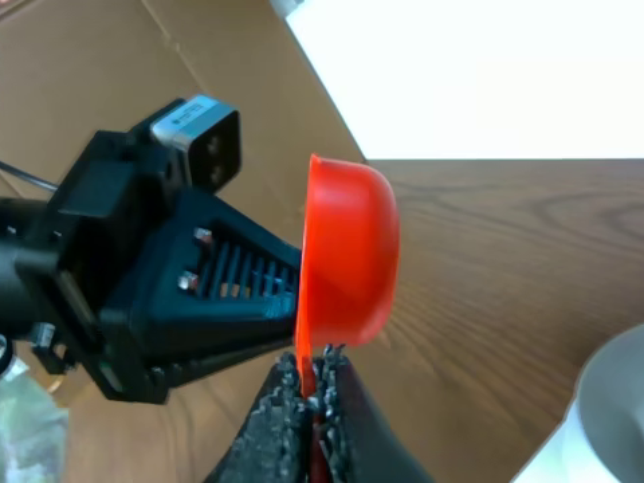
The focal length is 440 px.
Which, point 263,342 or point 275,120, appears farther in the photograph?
point 275,120

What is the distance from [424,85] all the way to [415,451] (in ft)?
1.839

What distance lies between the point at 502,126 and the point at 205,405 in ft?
1.880

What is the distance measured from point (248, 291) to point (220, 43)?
828 millimetres

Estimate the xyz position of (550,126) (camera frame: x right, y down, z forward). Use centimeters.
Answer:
(29.7, -15.0, 57.8)

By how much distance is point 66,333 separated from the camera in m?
0.136

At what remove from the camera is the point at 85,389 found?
2.764 feet

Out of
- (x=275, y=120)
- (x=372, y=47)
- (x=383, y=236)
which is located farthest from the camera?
(x=275, y=120)

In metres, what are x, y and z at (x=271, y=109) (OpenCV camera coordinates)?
(-0.109, -0.284, 0.929)

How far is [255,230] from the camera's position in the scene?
6.71 inches

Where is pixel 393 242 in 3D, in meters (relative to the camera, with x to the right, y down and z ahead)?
(0.021, 0.000, 0.128)

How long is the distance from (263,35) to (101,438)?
0.803m

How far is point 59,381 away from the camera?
82.6cm

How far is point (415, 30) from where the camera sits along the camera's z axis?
2.147 ft

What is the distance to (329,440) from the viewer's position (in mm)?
65

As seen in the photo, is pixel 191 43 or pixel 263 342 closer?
pixel 263 342

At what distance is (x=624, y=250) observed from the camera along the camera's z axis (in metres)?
0.419

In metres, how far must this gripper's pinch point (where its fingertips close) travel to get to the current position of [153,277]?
0.072

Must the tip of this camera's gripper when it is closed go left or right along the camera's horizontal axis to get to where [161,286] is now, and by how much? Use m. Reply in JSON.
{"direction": "left", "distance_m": 0.047}

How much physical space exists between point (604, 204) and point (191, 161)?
46.9 cm

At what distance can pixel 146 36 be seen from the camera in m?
0.794

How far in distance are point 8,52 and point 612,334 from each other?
0.919 meters

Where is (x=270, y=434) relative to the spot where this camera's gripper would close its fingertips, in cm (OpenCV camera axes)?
(-0.3, -0.5, -2.8)

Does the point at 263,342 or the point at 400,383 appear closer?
the point at 263,342

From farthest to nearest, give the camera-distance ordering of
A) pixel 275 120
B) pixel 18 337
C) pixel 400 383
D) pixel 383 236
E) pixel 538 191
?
pixel 275 120, pixel 538 191, pixel 400 383, pixel 18 337, pixel 383 236

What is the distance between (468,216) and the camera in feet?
1.988

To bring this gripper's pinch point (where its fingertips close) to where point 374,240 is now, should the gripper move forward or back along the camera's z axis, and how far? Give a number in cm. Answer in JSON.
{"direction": "forward", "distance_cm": 2.9}
